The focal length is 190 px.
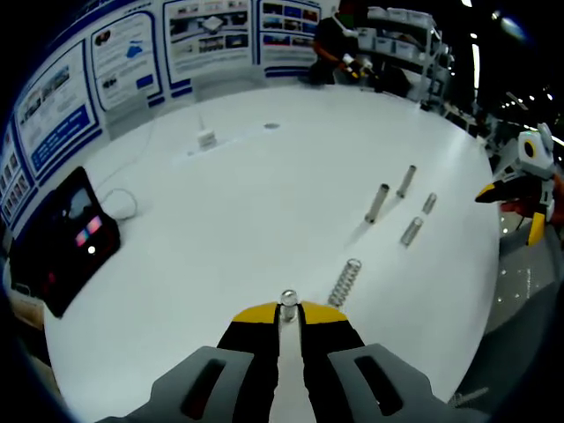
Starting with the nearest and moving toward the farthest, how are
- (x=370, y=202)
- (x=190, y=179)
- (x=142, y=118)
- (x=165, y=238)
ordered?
1. (x=165, y=238)
2. (x=370, y=202)
3. (x=190, y=179)
4. (x=142, y=118)

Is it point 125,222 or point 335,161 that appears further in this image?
point 335,161

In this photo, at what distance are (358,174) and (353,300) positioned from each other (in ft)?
0.709

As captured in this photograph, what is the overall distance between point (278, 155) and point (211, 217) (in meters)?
0.173

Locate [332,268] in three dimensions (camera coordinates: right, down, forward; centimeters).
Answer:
(5.0, 5.5, 18.6)

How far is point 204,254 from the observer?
0.641 feet

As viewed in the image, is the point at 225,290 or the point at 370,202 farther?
the point at 370,202

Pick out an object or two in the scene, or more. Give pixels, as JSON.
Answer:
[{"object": "metal pin", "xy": [288, 299]}]

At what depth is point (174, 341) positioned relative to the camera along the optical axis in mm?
127

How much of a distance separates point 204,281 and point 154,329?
0.081 metres

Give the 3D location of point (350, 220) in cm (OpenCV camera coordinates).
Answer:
(8.4, 0.6, 22.9)

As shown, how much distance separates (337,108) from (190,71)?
5.493 ft

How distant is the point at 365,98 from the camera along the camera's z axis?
81.7 centimetres

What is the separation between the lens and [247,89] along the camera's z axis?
2.761 feet

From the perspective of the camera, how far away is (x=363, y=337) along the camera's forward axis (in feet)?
0.442

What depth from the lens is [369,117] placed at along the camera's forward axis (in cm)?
54.3

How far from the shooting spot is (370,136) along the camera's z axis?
1.382 ft

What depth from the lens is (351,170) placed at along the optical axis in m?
0.305
